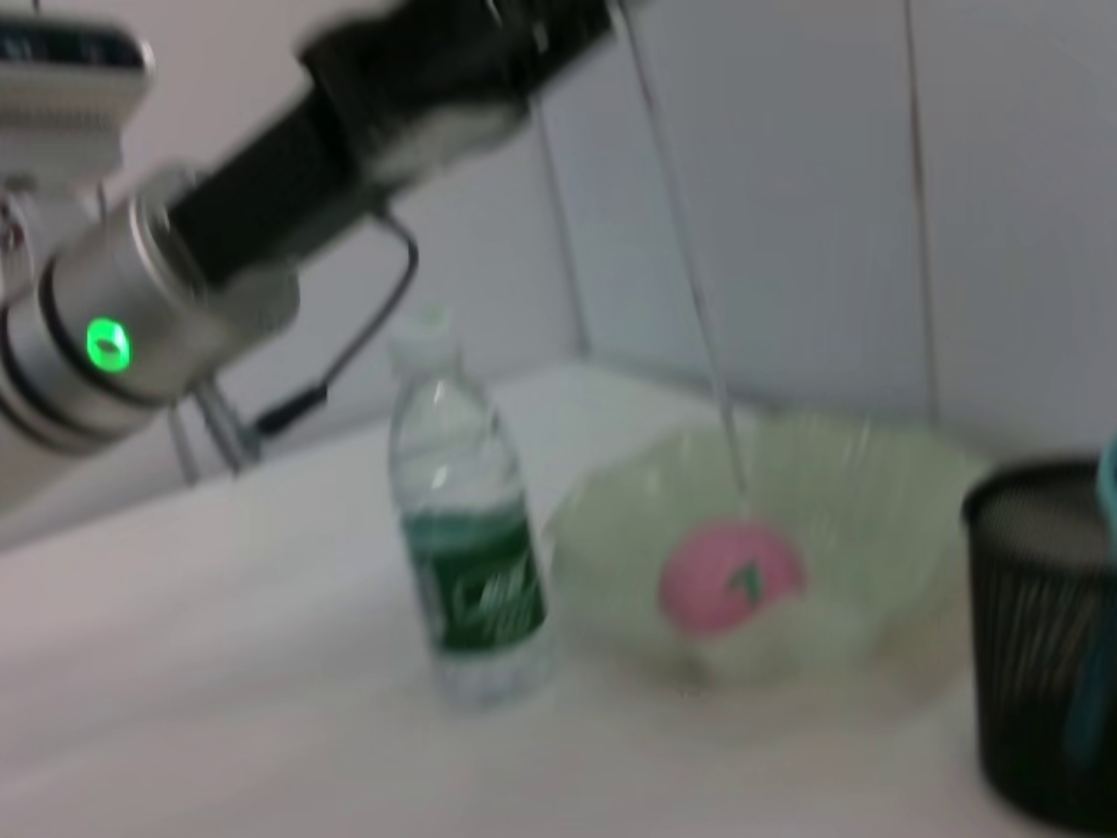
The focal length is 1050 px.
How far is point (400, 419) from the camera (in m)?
0.47
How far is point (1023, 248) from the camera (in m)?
0.56
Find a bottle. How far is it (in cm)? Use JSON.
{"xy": [461, 559], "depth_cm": 46.6}
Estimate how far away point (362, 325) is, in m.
0.92
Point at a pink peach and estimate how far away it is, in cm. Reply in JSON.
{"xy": [732, 583], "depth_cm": 46.6}
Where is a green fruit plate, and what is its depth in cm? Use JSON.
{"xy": [871, 508], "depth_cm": 56.4}
